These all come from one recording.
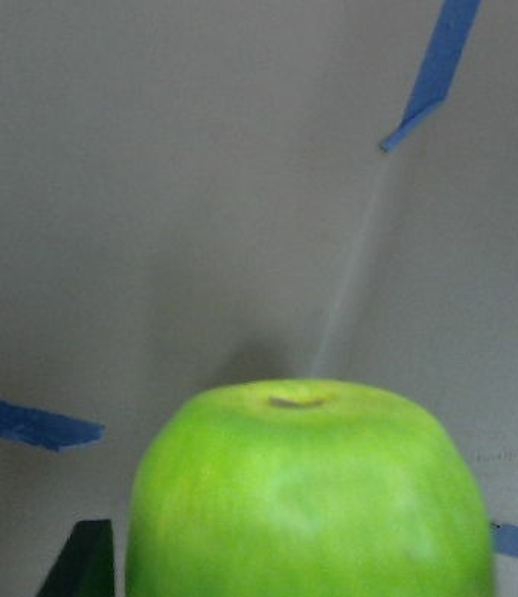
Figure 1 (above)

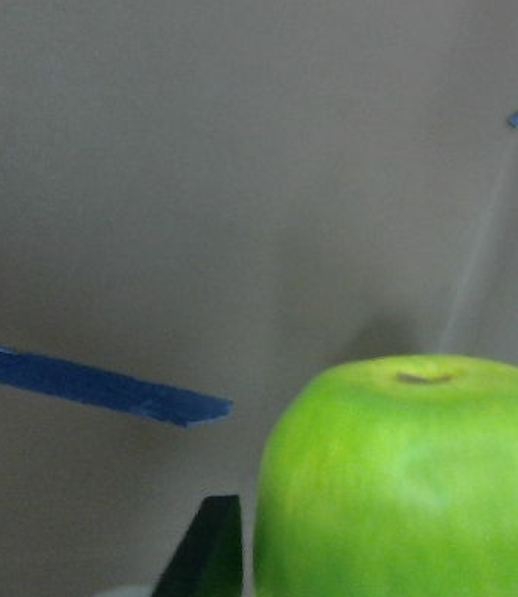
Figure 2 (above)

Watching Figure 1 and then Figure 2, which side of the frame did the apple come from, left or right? Left.
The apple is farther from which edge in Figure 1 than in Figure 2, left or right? Right.
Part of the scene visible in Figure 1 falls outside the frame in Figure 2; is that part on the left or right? Right.
